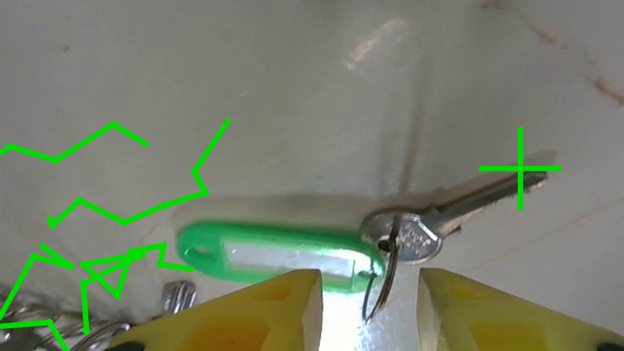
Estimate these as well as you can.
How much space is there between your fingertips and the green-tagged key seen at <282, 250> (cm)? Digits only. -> 2.8
